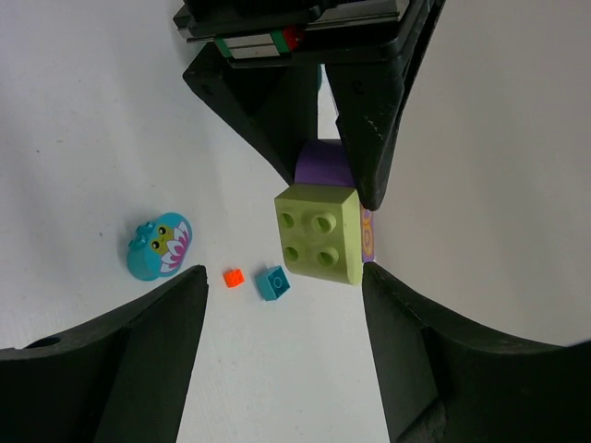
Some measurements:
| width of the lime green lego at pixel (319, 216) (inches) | 1.4 |
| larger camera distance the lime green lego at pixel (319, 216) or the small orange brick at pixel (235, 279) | small orange brick |
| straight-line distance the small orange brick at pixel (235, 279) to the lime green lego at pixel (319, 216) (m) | 0.276 |
